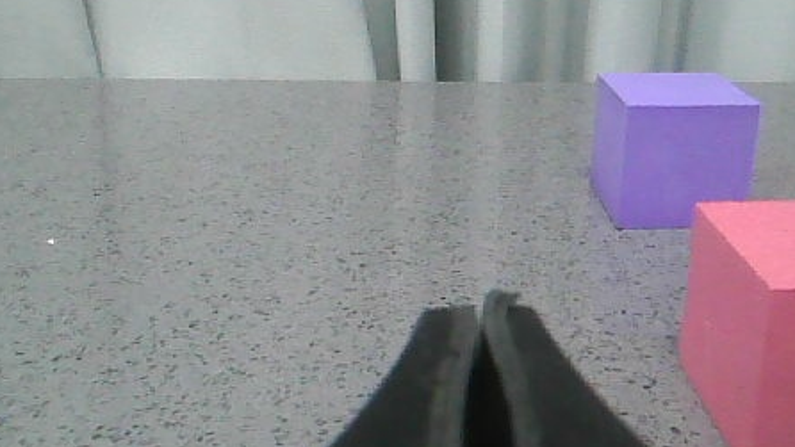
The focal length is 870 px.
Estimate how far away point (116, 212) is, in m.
0.411
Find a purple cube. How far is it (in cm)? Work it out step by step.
Pixel: (674, 134)
Opposite edges: (594, 150), (754, 150)
Size in the image = 754 − 594 = 160 px
Physical size ≈ 7.8 cm
Distance = focal length × physical size ÷ size in the image = 870 × 7.8 ÷ 160 = 42.4 cm
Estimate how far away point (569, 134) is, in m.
0.538
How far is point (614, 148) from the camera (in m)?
0.410
